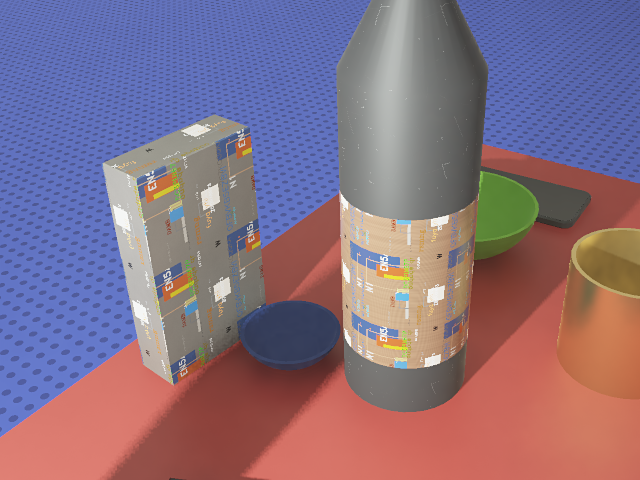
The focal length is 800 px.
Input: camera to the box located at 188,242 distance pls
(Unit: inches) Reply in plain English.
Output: 21 inches.
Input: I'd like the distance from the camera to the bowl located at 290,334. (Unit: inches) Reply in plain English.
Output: Around 25 inches.
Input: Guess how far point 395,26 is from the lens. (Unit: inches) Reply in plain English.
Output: Around 17 inches.
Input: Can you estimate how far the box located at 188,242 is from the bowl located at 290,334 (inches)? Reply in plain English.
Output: Approximately 5 inches.
